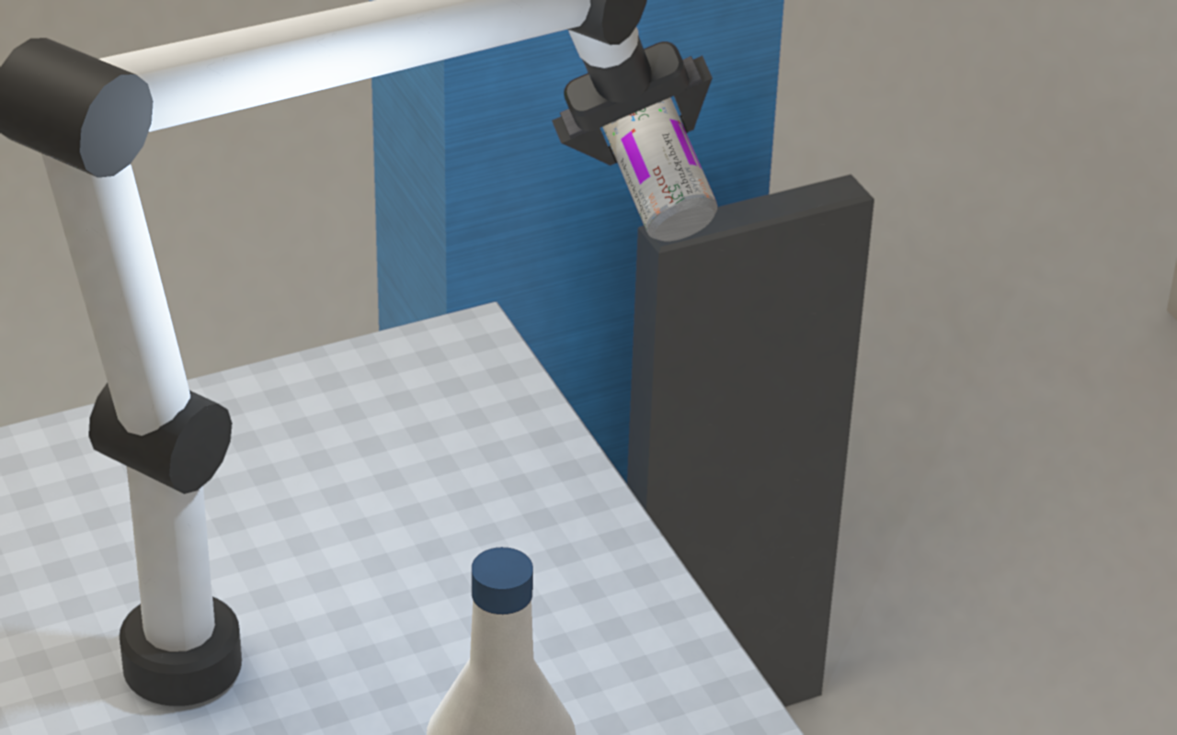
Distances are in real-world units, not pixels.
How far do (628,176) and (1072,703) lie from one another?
1.272m

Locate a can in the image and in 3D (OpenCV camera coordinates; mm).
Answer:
(662, 172), at (52, -138, 1954)

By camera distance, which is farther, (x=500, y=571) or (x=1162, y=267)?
(x=1162, y=267)

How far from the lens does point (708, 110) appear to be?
2.628m

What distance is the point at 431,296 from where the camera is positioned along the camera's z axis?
266.6 cm

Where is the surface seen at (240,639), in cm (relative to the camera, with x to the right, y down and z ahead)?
(-21.2, 16.6, 169.1)

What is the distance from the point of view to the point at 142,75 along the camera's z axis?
1422mm

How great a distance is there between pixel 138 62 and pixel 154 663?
40.6 centimetres

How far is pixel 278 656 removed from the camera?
1713mm

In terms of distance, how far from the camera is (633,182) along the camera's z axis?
1969mm

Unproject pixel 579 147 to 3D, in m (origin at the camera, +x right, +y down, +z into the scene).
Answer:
(-0.006, -0.154, 1.938)

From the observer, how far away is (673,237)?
1.980 metres

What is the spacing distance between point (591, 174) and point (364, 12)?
104.8 cm

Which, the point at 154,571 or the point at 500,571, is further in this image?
the point at 154,571

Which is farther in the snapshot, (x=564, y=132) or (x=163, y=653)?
(x=564, y=132)

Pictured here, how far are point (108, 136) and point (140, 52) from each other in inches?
2.64

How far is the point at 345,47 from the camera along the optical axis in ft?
5.071

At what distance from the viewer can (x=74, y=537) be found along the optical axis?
1.794 meters
